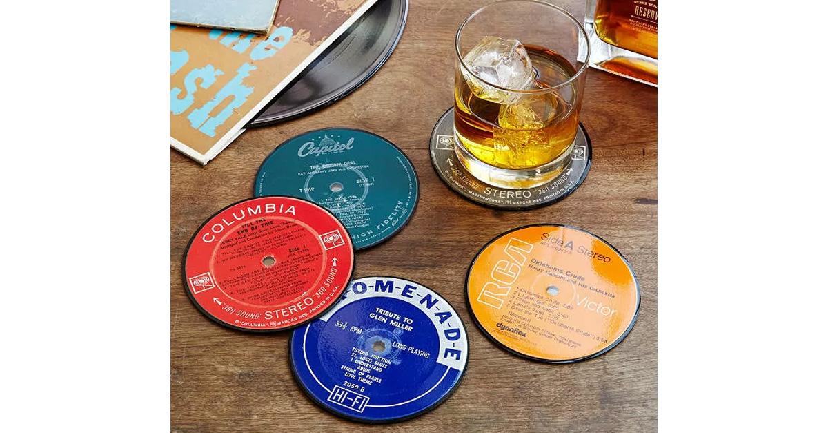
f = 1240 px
[request] Say the depth of the ice cube near (498,69). (in millimeters) Roughly is fine. Answer in a sentence.
[reply] In this image, the depth of the ice cube near (498,69) is roughly 773 mm.
[request] Taking depth into account, what's the distance between the teal record label coaster near (346,180) and the grey record label coaster under glass near (497,193) in millimeters? Roughly is fine. Answer in a sentence.
[reply] The teal record label coaster near (346,180) and the grey record label coaster under glass near (497,193) are 96 mm apart.
[request] Could you tell me how long the teal record label coaster near (346,180) is in the real world in millimeters? Roughly is fine. Answer in a sentence.
[reply] The longest measurement of the teal record label coaster near (346,180) is around 100 mm.
[request] What width must the gripper clear to close on the red record label coaster near (268,263) in millimeters? Roughly is fine. Answer in a sentence.
[reply] A gripper closing on the red record label coaster near (268,263) needs an opening of about 103 mm.
[request] Looking at the picture, what's the actual width of the ice cube near (498,69) in millimeters? Roughly is fine. Answer in a sentence.
[reply] For the ice cube near (498,69), the width is 40 mm.
[request] Any idea how wide the blue record label coaster near (381,351) is in millimeters? Roughly is fine. Answer in a sentence.
[reply] To fit around the blue record label coaster near (381,351), the fingers should spread 99 mm.
